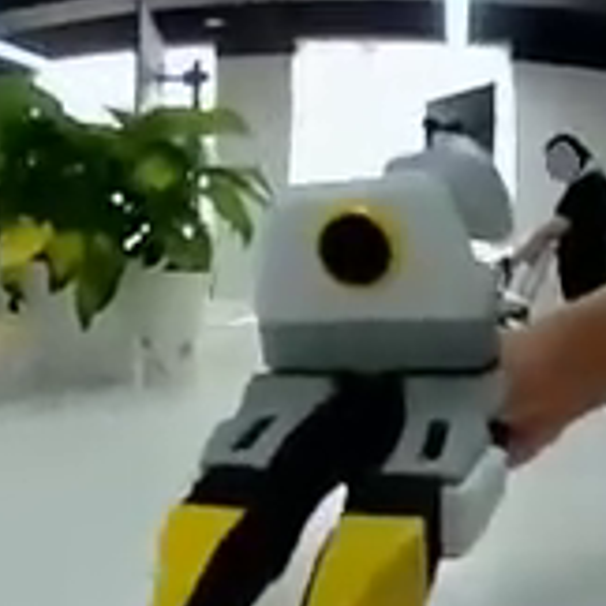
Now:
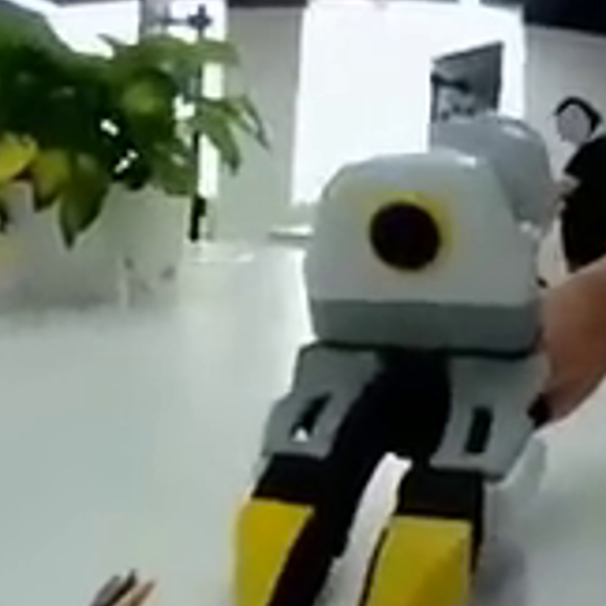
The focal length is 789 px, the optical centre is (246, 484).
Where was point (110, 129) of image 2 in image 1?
[121, 202]
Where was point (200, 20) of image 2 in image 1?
[195, 77]
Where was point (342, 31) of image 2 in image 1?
[331, 76]
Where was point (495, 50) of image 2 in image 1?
[488, 92]
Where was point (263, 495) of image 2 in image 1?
moved
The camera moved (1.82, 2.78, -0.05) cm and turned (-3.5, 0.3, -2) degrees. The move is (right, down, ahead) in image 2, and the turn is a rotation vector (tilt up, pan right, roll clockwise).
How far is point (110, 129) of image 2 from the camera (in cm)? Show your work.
Same point in image 1: (121, 202)
Lens distortion: too large to triangulate
Estimated depth ≈ 68.9 cm
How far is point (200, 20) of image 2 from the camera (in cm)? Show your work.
Same point in image 1: (195, 77)
Lens distortion: too large to triangulate
Estimated depth ≈ 201.1 cm
